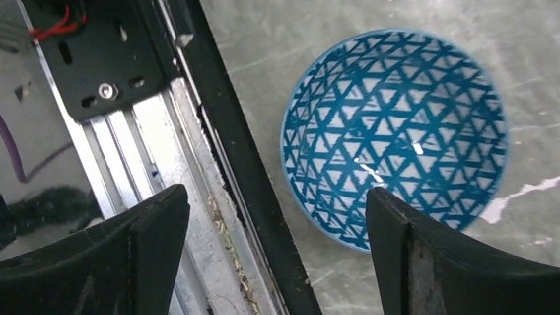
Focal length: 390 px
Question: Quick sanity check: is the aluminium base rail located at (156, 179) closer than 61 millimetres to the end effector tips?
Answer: Nope.

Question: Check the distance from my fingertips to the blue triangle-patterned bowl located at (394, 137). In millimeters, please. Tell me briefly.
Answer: roughly 116 millimetres

